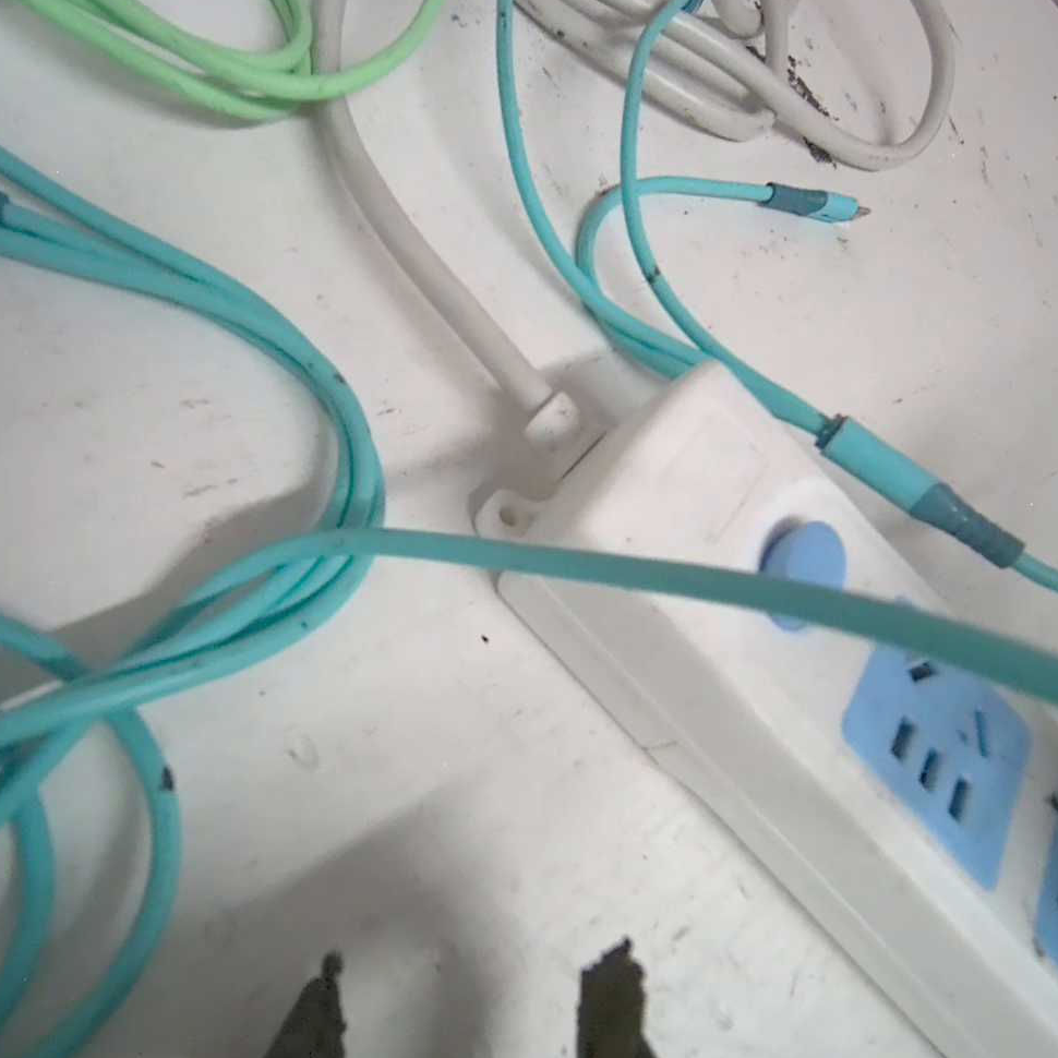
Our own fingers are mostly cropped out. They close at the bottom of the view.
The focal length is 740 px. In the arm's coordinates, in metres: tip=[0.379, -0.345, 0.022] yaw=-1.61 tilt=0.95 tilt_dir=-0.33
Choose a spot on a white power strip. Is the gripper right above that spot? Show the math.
White power strip: at (731, 692)
Where the gripper would land: (417, 1011)
Offset right in the image ~ 0.040 m
Offset up in the image ~ 0.041 m
Image right, in the arm's axes = (cos(yaw), sin(yaw)) = (cos(-1.61), sin(-1.61)) = (-0.039, -0.999)
Image up, in the arm's axes = (-sin(yaw), cos(yaw)) = (0.999, -0.039)
Move = offset right * image right + offset up * image up = 0.040 * (-0.039, -0.999) + 0.041 * (0.999, -0.039) = (0.039, -0.042) m
Target = tip + move = (0.379, -0.345) + (0.039, -0.042) = (0.418, -0.387) m
Length of the move = sqrt(0.039**2 + (-0.042)**2) = 0.057 m
Lined up (within 0.02 m)? 0.057 >= 0.02, so no
